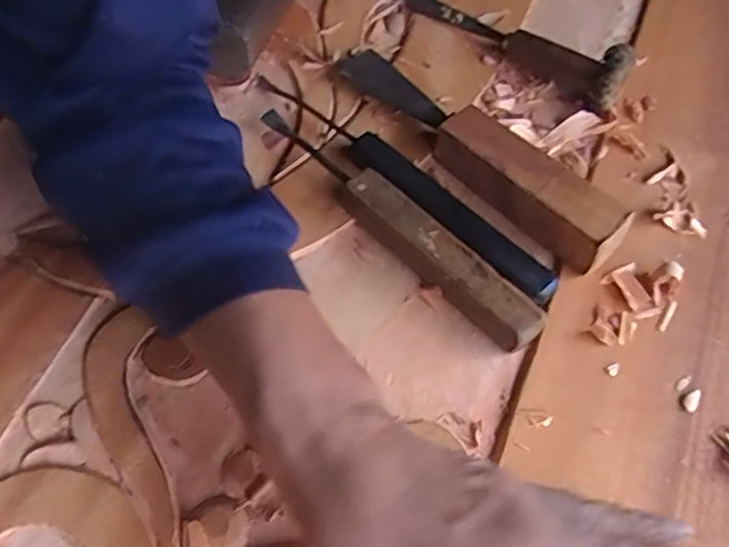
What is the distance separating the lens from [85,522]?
0.971ft

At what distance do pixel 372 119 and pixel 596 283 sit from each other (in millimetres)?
184

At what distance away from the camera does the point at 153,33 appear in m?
0.305

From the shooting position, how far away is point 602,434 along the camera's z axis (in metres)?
0.331

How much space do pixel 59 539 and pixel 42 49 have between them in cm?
22.4

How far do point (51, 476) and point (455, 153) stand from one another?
0.289 metres

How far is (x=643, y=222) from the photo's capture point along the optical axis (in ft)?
1.326

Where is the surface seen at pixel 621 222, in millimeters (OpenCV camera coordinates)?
(145, -28, 359)

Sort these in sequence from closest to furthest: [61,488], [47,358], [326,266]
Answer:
1. [61,488]
2. [47,358]
3. [326,266]

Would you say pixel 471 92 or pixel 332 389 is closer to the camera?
pixel 332 389

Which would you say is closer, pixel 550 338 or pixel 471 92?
pixel 550 338

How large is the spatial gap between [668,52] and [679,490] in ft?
1.081

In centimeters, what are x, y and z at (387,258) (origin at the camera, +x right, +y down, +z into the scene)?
(1.4, -0.9, 38.3)

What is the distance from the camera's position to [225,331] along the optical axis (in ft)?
0.922

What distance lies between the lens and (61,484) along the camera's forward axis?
0.304m

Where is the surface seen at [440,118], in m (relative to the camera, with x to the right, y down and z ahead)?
(0.050, -0.102, 0.425)

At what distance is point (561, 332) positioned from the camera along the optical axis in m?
0.363

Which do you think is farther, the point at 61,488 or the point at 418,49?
the point at 418,49

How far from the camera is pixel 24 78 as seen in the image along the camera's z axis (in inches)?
12.24

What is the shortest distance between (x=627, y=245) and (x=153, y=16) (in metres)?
0.296

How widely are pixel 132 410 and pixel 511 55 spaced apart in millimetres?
353

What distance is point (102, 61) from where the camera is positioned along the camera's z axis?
11.93 inches

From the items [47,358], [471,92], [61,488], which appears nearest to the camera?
[61,488]
